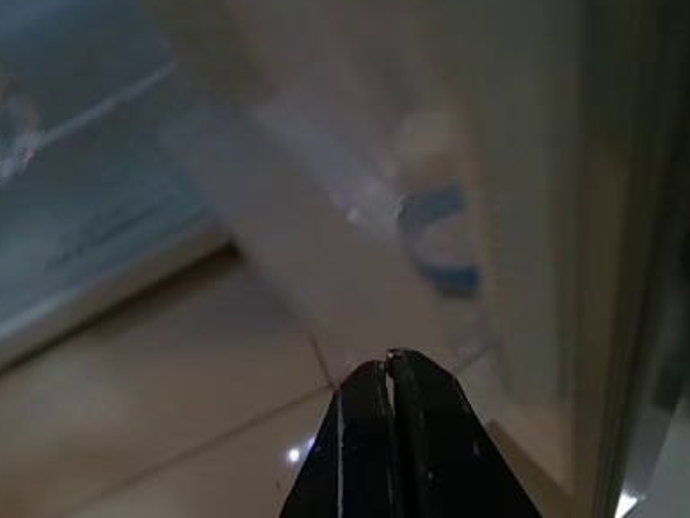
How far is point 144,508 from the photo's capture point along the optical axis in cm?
86.1

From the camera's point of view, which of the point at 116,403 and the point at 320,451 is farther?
the point at 116,403

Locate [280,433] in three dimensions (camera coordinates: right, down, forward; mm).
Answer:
(-79, 211, 867)

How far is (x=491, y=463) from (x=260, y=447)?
0.82 m

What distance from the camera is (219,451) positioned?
2.875 ft

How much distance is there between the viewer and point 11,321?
3.204 feet

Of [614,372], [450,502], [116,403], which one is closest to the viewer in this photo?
[450,502]

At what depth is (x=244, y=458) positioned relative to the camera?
0.86 m

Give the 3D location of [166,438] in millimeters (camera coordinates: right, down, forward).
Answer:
(-227, 228, 902)

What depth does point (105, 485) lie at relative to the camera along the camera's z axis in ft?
2.92

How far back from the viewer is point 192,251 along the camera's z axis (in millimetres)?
992

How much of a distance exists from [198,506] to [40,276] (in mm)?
374

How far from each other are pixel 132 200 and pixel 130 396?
10.28 inches

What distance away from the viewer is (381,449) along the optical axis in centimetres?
8.2

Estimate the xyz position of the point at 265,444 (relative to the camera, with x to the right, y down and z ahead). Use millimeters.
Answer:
(-96, 224, 865)

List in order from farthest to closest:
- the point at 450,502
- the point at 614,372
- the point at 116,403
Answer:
1. the point at 116,403
2. the point at 614,372
3. the point at 450,502

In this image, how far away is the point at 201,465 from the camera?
0.87 m

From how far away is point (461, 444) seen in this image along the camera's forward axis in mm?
83

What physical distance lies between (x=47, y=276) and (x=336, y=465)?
96.2 cm

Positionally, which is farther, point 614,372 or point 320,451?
point 614,372
